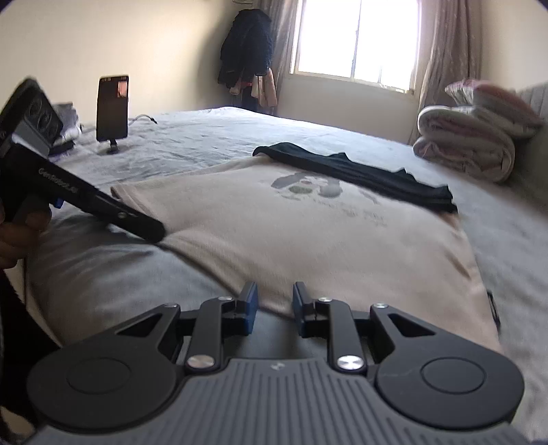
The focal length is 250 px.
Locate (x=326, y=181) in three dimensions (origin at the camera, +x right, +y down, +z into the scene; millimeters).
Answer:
(77, -71, 384)

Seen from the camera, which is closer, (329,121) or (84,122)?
(84,122)

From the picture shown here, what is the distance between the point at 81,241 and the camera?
0.170m

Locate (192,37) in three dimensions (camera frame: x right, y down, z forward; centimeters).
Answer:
(-78.6, -180.1, 181.5)

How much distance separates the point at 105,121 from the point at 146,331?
544 mm

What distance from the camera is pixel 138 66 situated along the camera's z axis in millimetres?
1515

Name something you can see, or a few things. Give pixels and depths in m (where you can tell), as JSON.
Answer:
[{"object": "grey bedcover", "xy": [212, 137]}, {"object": "stand", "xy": [113, 147], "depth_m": 0.504}, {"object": "black garment", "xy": [360, 171], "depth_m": 0.449}]

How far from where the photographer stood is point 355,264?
7.87 inches

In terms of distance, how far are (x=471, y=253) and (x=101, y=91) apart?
70.1 centimetres

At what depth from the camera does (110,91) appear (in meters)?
0.405

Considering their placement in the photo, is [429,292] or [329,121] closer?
[429,292]

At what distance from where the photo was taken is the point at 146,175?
1.119ft

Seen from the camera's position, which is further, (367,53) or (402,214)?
(367,53)

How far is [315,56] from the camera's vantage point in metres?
2.325

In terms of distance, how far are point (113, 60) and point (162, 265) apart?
2061 mm

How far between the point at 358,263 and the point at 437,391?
16.5cm

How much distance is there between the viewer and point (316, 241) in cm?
22.3

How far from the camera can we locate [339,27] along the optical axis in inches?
81.59
